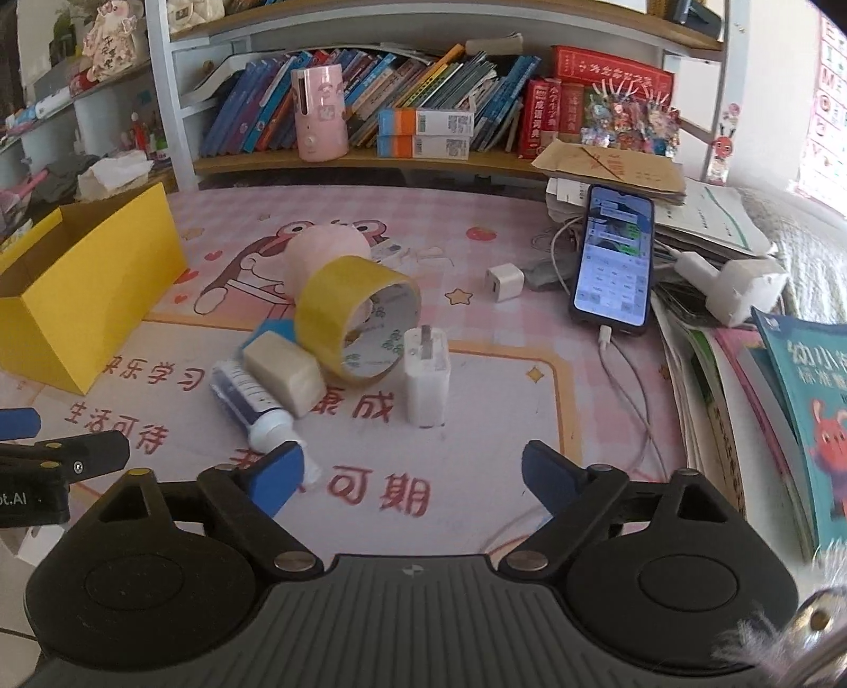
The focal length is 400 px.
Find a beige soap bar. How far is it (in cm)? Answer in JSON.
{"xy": [286, 371], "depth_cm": 25.1}
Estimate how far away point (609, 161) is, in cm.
40.5
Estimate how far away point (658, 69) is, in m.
0.433
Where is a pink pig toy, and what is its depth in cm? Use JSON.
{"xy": [323, 246], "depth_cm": 30.5}
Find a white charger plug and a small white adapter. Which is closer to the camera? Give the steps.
White charger plug: pixel (426, 381), depth ~ 23.6 cm
Small white adapter: pixel (506, 281), depth ~ 35.0 cm
Compare the depths: 23.6 < 35.0
Answer: white charger plug
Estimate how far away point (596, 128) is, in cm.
47.8
